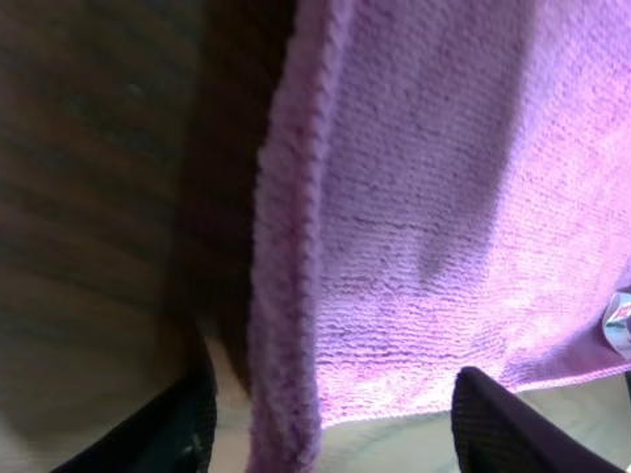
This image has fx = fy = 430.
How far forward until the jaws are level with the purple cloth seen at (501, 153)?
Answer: about 3.9 centimetres
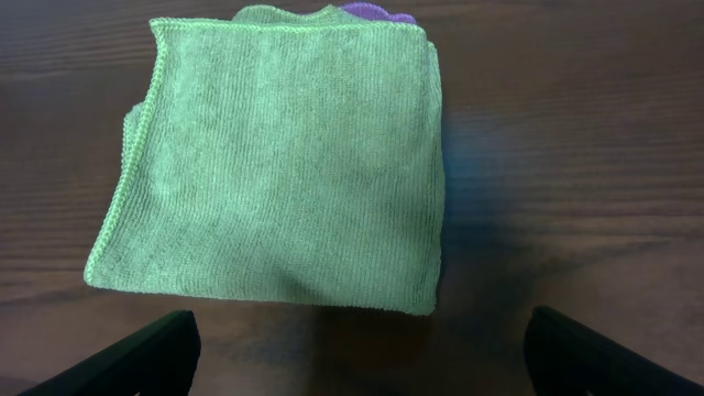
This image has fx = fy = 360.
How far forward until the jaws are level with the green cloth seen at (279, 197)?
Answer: about 7.0 centimetres
